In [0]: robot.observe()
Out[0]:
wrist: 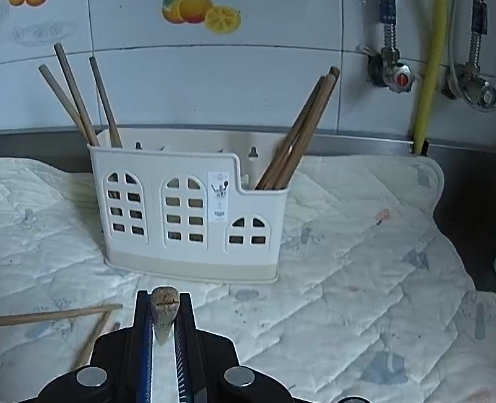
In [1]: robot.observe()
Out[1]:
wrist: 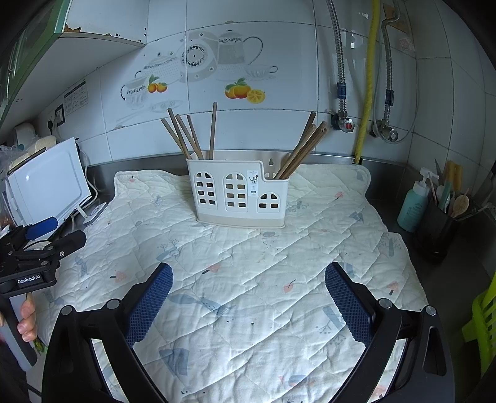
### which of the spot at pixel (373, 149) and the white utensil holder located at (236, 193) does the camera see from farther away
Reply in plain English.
Checking the spot at pixel (373, 149) against the white utensil holder located at (236, 193), the farther from the camera turns out to be the spot at pixel (373, 149).

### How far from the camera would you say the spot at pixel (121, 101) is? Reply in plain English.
The estimated depth of the spot at pixel (121, 101) from the camera is 16.6 in.

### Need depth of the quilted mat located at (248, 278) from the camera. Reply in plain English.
In camera coordinates, the quilted mat located at (248, 278) has a depth of 11.2 in.

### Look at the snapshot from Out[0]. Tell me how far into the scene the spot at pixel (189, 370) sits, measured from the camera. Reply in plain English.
Looking through the camera, the spot at pixel (189, 370) is about 3.2 in away.

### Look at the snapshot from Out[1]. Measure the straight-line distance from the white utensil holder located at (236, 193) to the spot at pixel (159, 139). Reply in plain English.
The real-world distance between the white utensil holder located at (236, 193) and the spot at pixel (159, 139) is approximately 12.8 in.

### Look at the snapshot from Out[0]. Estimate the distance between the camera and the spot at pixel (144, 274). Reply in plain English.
The depth of the spot at pixel (144, 274) is 15.6 in.

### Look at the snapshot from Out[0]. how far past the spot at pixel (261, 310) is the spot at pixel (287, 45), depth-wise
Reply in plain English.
Relative to the camera, the spot at pixel (287, 45) is deeper than the spot at pixel (261, 310) by 4.0 in.

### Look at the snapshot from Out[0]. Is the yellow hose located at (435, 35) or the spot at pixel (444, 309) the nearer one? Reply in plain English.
Checking the yellow hose located at (435, 35) against the spot at pixel (444, 309), the one with less depth is the spot at pixel (444, 309).

